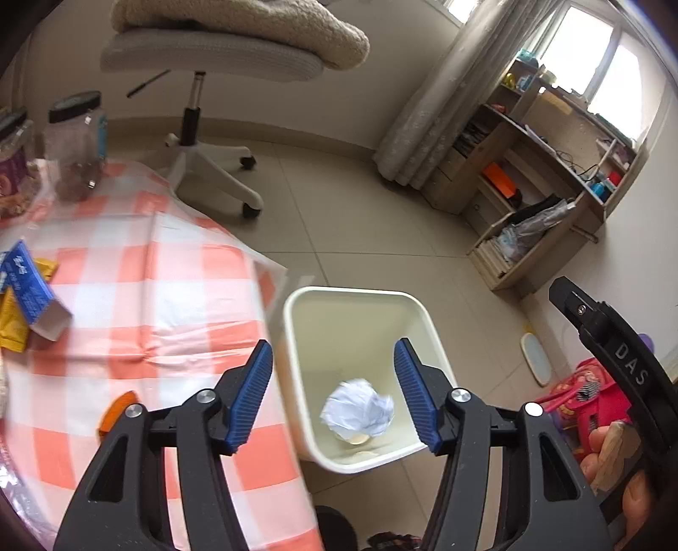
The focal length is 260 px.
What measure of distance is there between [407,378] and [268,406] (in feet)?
0.586

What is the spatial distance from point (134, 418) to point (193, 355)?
18.7cm

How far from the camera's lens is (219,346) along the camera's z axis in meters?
0.239

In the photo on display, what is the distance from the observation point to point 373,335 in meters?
0.427

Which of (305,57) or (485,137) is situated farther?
(485,137)

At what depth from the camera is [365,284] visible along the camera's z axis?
78.8cm

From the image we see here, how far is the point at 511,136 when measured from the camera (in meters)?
1.086

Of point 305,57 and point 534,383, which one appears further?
point 534,383

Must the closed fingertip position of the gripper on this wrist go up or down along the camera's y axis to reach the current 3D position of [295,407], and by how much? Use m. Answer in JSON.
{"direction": "down", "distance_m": 0.090}

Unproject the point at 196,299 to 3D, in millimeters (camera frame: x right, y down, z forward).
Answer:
(-150, 20, 258)

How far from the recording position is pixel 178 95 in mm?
780

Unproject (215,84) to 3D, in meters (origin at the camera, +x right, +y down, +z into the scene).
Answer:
(-0.522, -0.865, 0.818)

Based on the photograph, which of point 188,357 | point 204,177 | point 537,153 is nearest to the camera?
point 188,357

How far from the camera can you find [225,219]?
0.714 metres

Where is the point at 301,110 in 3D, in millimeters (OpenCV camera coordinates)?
(-157, -839, 1089)

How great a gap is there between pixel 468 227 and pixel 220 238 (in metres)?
1.607

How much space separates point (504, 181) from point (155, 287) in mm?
1599

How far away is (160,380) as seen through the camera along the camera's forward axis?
191 mm

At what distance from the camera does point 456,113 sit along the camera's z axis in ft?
3.339

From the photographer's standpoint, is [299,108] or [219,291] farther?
[299,108]

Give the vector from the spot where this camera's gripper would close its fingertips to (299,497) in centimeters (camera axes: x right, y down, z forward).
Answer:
(-3.1, 16.2, 4.5)

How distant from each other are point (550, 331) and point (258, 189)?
1562 millimetres

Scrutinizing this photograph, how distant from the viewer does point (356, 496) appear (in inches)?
15.36

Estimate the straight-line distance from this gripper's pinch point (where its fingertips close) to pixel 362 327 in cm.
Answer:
28.1

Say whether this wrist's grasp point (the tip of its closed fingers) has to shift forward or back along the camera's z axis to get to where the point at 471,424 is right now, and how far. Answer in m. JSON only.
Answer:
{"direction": "back", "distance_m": 0.073}

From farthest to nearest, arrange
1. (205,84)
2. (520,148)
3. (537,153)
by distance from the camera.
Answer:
(520,148), (537,153), (205,84)

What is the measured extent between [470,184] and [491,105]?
620 mm
